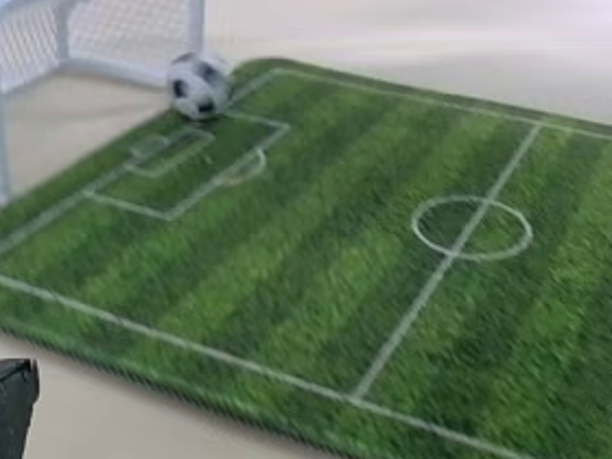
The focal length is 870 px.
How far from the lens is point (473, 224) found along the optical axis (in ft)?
0.832

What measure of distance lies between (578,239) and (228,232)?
98 millimetres

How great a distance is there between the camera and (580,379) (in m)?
0.190

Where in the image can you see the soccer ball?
(202, 84)

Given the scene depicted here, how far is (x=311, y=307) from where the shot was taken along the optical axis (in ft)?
0.695

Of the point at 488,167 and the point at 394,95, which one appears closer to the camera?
the point at 488,167

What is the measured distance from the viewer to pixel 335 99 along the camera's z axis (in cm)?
33.8

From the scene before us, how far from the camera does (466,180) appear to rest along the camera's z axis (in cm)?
27.9

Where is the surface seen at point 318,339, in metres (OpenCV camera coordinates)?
(0.003, 0.026, 0.200)

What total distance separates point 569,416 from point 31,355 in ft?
0.390

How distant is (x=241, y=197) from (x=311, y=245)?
3.5 cm

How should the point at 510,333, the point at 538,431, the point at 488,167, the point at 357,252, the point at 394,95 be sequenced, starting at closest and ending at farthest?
the point at 538,431
the point at 510,333
the point at 357,252
the point at 488,167
the point at 394,95

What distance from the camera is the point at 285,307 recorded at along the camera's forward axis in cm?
21.2

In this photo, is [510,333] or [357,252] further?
[357,252]

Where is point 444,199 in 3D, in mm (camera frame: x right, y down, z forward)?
(41, -8, 266)

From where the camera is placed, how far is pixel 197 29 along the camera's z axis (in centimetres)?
33.7

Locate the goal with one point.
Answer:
(27, 53)

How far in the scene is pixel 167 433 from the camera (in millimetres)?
172

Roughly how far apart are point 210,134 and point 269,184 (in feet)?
0.143
